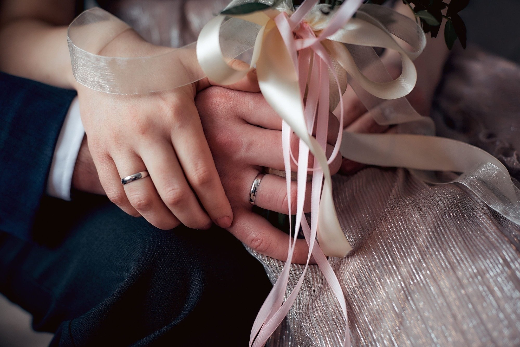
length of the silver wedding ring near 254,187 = 2.0 cm
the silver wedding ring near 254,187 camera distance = 27.8 cm
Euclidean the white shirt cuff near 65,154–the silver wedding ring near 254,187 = 14.3 cm
